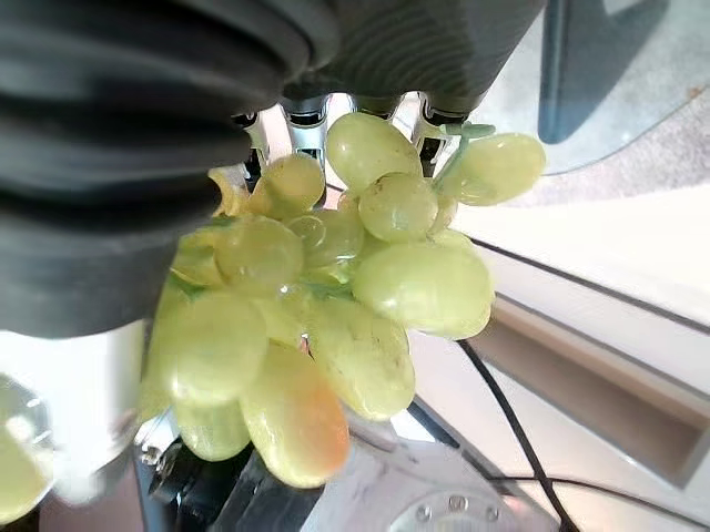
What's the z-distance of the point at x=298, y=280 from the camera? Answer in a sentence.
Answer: The estimated depth of the point at x=298, y=280 from the camera is 91 millimeters.
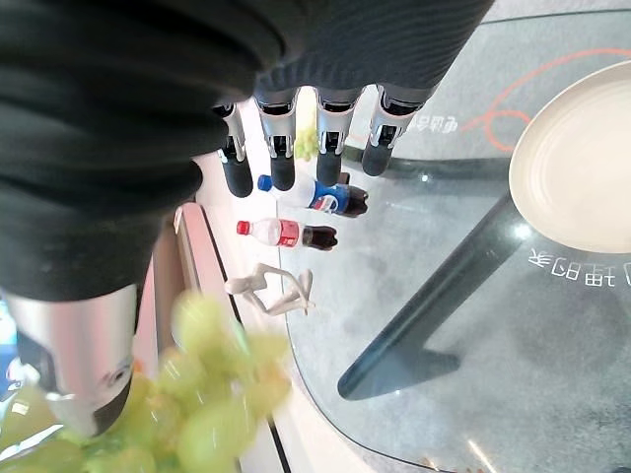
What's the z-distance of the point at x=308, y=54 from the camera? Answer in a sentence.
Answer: The estimated depth of the point at x=308, y=54 from the camera is 78 millimeters.
